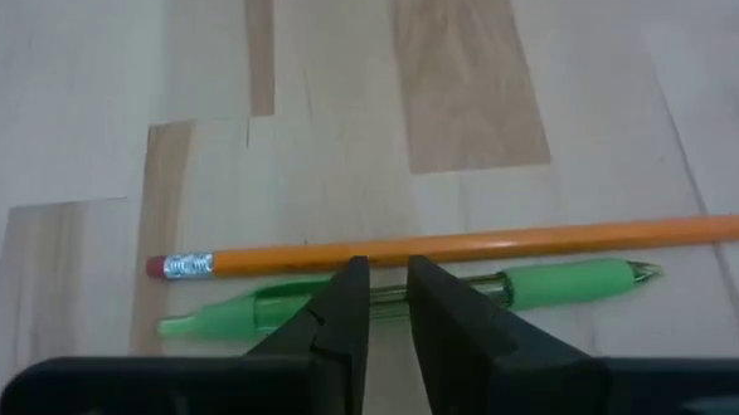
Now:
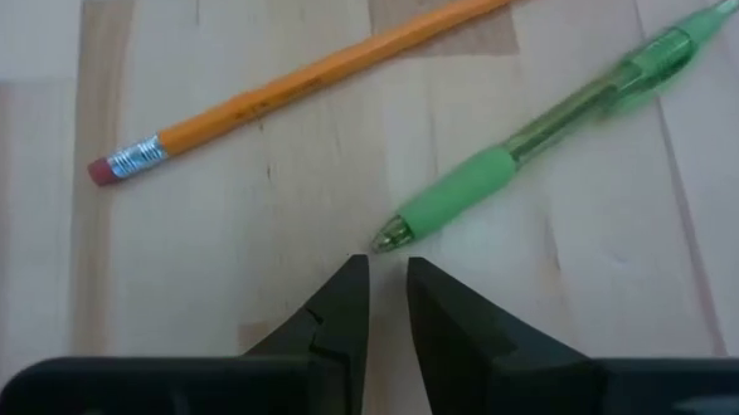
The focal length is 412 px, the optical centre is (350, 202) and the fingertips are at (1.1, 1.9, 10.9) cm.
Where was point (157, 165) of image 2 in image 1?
[208, 278]
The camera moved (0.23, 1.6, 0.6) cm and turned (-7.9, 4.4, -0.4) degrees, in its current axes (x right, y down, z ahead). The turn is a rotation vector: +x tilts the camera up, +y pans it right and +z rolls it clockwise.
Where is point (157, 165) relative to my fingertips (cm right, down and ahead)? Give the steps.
Match in image 1: (208, 278)
Lens distortion: small
Without the rotation = (208, 278) rotated by (7.9, -4.4, 0.4) degrees = (174, 221)
Shift in y = 221 − 165 = 56 px
Pixels from centre = 221 − 202 = 19 px
Depth = (focal length × move down − pixels from centre × move ahead) / shift = (412 × 1.6 − 19 × 0.6) / 56 = (659.2 − 11.4) / 56 = 647.8 / 56 = 11.6 cm
Right of the camera = (x − centre x) × depth / focal length = (157 − 350) × 11.6 / 412 = -5.4 cm
Down from the camera = (y − centre y) × depth / focal length = (165 − 202) × 11.6 / 412 = -1.0 cm
From the fingertips = (right, down, depth) − fingertips = (-5.4, -1.0, 11.6) − (1.1, 1.9, 10.9) = (-6.5, -2.9, 0.7) cm
Between the fingers? no
